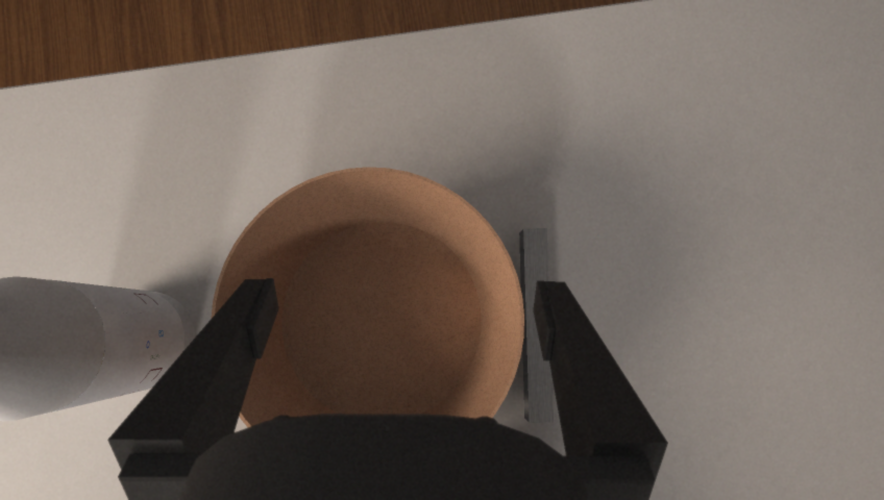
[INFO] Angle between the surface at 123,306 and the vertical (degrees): 0
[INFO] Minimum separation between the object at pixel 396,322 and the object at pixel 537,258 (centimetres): 2
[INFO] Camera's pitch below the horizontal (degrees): 83
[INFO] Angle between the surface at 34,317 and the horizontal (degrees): 65
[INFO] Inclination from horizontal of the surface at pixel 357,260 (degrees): 0
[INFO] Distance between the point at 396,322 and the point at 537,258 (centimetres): 9
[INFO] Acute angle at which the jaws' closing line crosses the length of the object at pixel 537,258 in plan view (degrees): 89
